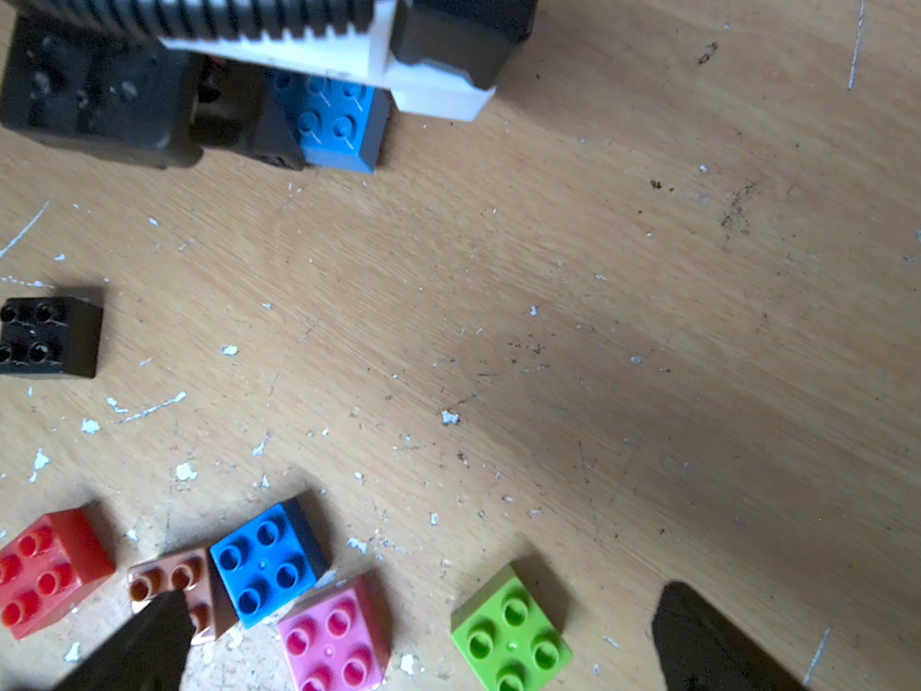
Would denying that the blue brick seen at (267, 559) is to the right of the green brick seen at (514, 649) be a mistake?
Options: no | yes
no
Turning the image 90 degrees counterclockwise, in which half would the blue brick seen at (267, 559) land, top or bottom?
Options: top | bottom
bottom
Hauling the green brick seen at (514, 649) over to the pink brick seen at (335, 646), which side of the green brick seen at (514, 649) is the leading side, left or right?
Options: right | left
left
